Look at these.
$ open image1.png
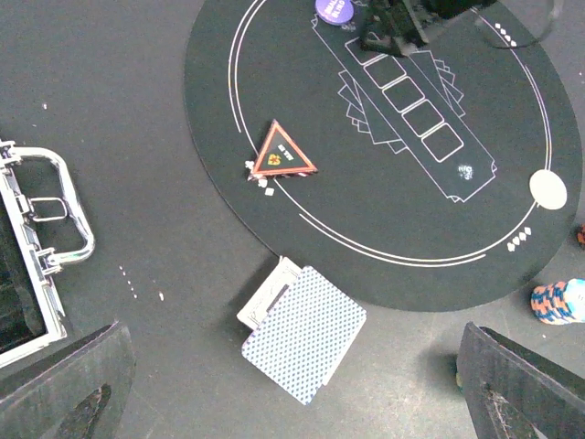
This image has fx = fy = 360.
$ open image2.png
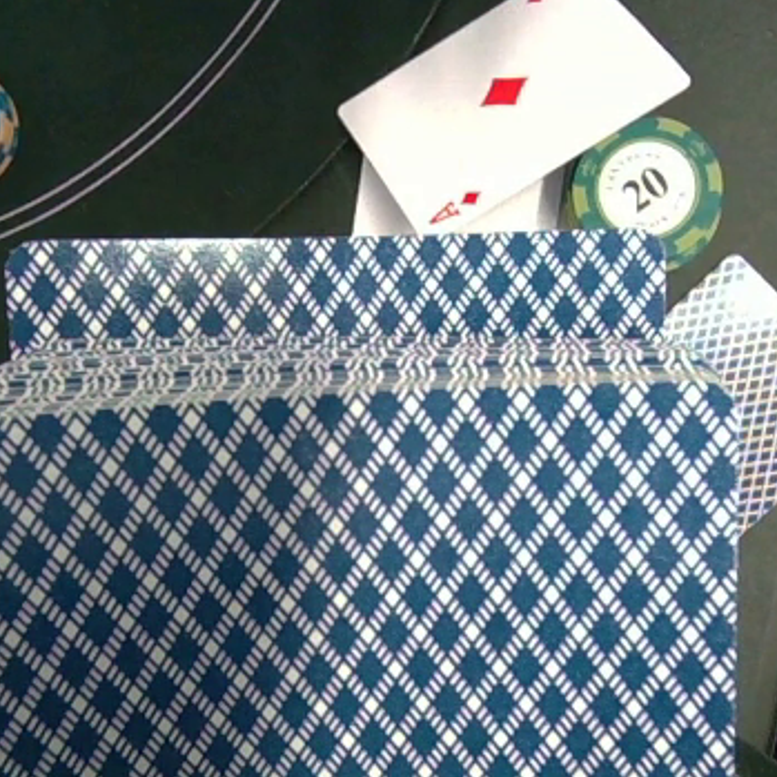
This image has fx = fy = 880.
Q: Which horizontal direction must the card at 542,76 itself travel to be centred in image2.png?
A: left
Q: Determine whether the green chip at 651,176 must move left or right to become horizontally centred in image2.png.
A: left
